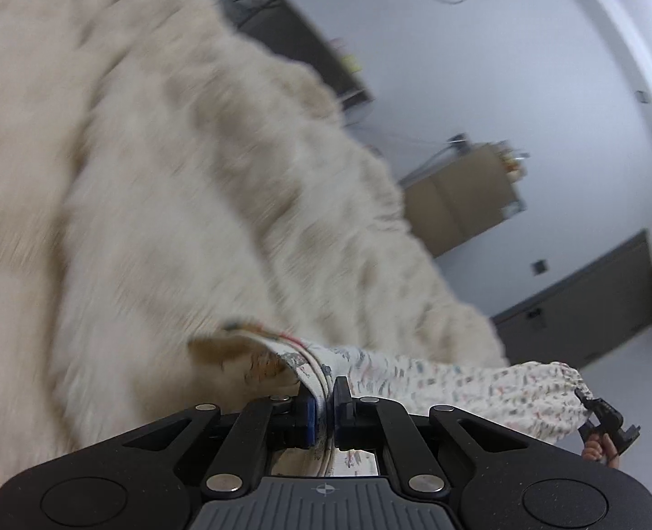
1. Point (468, 250) is less than 1.1m from camera, true? Yes or no?
no
2. Point (569, 121) is less than 4m from camera, true? Yes or no?
yes
3. Point (549, 347) is less than 4m from camera, true? Yes or no?
yes
4. Point (45, 262) is less than 0.4m from camera, true? Yes or no?
yes
